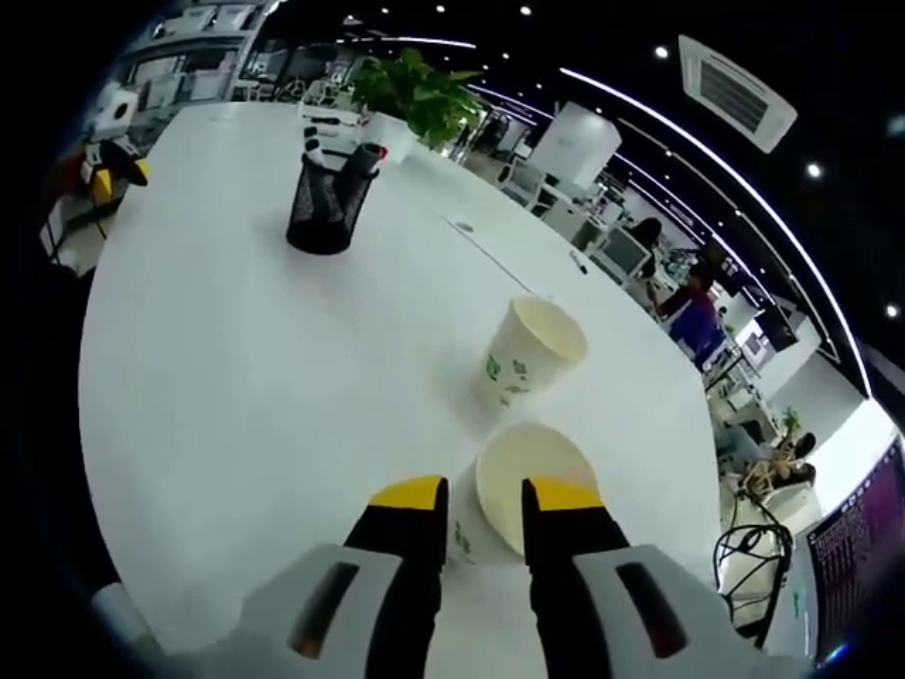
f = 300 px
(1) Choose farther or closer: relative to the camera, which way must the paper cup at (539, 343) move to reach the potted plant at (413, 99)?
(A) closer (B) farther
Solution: (B)
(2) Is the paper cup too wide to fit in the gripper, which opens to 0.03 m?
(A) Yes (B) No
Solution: (A)
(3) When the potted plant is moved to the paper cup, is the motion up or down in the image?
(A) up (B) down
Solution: (B)
